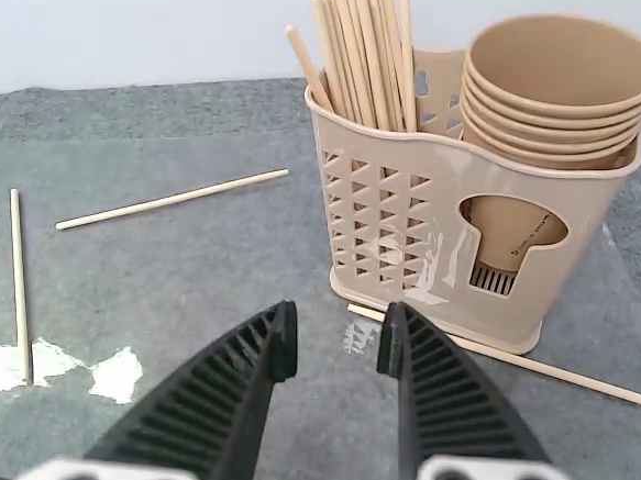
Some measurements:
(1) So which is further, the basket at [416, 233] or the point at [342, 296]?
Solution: point at [342, 296]
